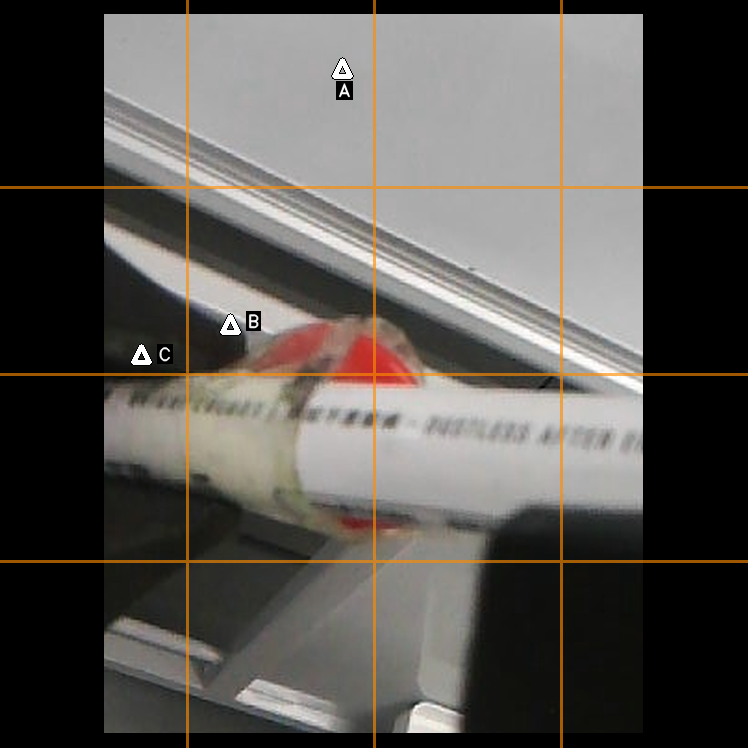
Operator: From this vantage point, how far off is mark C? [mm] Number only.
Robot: 89
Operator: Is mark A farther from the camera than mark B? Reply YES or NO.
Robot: NO
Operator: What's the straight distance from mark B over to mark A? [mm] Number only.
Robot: 79
